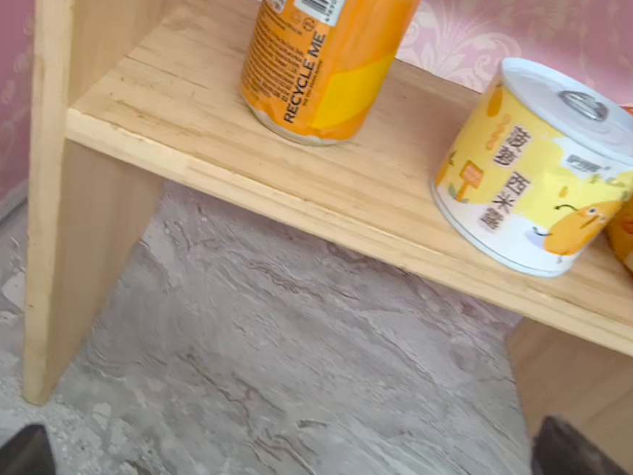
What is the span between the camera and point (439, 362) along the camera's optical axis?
473mm

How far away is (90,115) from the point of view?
0.619 feet

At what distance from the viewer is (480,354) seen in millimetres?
500

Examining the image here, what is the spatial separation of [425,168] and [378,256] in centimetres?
6.2

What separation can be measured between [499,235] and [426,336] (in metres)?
0.289

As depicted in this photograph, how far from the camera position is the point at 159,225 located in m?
0.459

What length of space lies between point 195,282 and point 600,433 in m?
0.323

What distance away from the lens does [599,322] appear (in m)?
0.225

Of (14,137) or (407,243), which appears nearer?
(407,243)

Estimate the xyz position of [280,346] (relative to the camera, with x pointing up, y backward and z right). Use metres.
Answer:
(-0.082, -0.420, -0.031)

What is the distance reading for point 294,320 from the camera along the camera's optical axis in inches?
17.49

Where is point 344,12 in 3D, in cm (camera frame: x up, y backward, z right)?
(8.2, -18.1, 1.1)

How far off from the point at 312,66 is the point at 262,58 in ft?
0.081

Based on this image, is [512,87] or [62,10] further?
[512,87]

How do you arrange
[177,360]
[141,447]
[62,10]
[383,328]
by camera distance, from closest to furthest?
1. [62,10]
2. [141,447]
3. [177,360]
4. [383,328]

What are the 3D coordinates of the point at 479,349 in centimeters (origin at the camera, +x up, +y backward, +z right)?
(-9.8, -50.3, 15.7)

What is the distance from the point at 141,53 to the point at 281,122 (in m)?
0.081

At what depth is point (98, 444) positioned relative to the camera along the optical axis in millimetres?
320

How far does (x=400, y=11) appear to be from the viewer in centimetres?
18.6

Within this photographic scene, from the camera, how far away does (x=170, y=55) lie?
0.785ft

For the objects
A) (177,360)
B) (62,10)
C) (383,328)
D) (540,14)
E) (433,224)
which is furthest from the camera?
(383,328)

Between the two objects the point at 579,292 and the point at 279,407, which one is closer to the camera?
the point at 579,292

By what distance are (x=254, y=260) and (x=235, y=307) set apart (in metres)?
0.058
